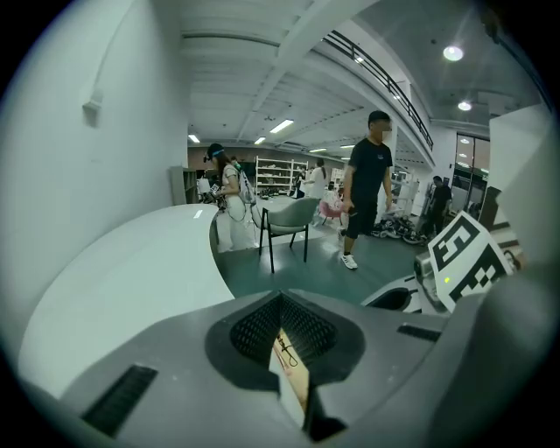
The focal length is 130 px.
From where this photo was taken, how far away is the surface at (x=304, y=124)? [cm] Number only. 352
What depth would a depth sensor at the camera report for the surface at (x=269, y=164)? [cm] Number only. 501
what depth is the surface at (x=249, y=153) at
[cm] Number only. 484
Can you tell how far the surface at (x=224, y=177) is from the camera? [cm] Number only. 139
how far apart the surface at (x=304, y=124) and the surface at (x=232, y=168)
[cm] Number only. 355
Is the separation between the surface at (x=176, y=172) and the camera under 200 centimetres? Yes
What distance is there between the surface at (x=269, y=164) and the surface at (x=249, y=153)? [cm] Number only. 92
